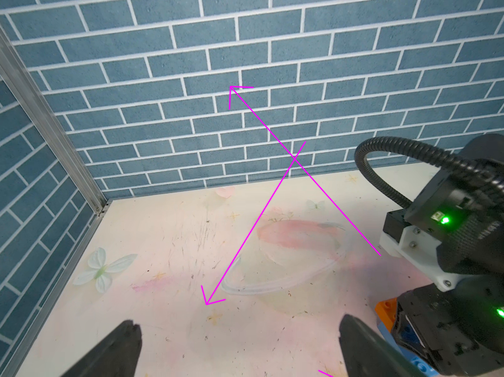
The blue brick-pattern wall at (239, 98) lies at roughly 48 cm from the camera.
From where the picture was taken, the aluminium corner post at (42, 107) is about 43 cm away.
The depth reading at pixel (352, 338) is 8 cm.
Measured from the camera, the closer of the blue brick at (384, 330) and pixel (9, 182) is the blue brick at (384, 330).
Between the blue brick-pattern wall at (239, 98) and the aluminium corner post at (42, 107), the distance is 41 cm.
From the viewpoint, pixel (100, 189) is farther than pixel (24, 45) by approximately 19 cm.
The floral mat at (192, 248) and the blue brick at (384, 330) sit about 33 cm from each other.
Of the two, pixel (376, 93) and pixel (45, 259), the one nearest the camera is pixel (45, 259).
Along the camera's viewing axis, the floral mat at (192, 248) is 42 cm out.
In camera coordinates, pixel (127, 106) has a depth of 46 cm.
